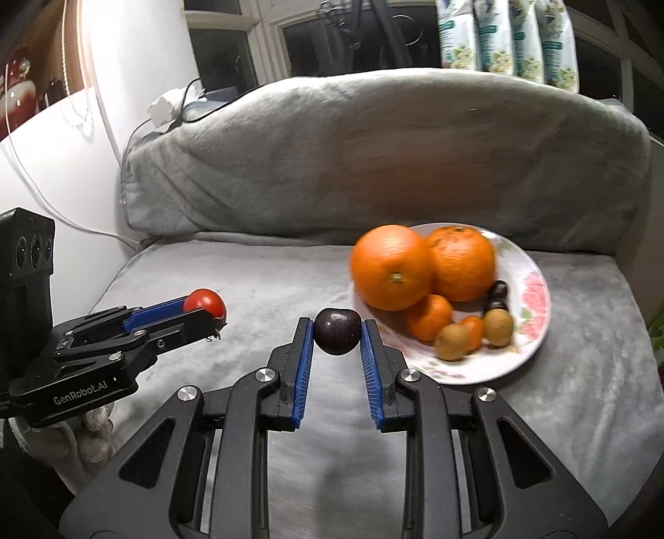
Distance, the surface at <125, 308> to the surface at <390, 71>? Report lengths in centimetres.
31.2 centimetres
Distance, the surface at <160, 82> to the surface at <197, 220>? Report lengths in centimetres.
40.1 centimetres
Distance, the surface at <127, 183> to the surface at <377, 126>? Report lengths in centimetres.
45.8 centimetres
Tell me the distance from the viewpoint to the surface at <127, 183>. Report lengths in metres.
0.353 metres
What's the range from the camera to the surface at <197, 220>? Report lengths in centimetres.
37.8 centimetres
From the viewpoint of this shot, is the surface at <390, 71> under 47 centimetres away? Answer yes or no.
yes
